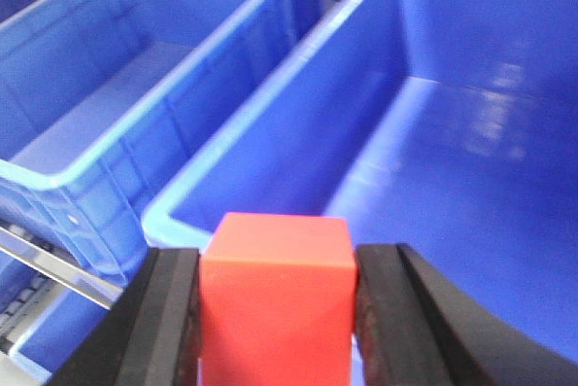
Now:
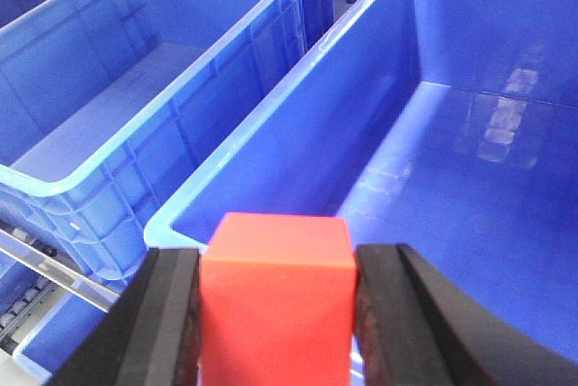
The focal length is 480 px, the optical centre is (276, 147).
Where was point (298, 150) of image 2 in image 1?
[291, 143]
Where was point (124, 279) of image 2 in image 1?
[123, 273]
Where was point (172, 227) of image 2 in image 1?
[169, 216]
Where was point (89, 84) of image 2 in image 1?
[83, 82]
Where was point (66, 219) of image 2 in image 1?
[65, 212]
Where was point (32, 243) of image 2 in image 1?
[30, 239]
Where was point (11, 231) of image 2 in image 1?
[8, 228]
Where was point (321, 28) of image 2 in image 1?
[311, 26]
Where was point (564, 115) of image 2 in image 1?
[549, 108]
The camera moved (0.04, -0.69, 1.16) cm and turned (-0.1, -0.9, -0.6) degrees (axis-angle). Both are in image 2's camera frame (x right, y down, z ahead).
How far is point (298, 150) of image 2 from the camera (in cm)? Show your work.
Match in image 1: (291, 143)
Lens distortion: small
Corrected for the turn = (291, 143) rotated by (0.1, 0.9, 0.6) degrees = (299, 142)
Shift in y = 142 - 150 = -8 px, too small to triangulate
Depth: about 46.0 cm
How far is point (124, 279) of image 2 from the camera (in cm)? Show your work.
Match in image 1: (123, 273)
Lens distortion: small
Corrected for the turn = (123, 273) rotated by (0.1, 0.9, 0.6) degrees = (130, 270)
Shift in y = 270 - 279 = -9 px, too small to triangulate
Depth: about 47.3 cm
